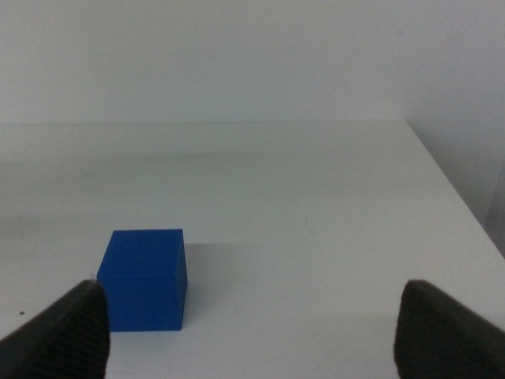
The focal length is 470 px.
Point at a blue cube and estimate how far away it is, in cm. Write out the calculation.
Location: (145, 279)
Opposite edges: (142, 230), (142, 331)
Apparent span = 331 - 230 = 101 px
Real span: about 6.7 cm
Distance from the camera = focal length * real span / apparent span = 470 * 6.7 / 101 = 31.2 cm
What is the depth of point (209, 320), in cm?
32.5
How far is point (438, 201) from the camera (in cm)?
44.9
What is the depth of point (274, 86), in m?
0.602
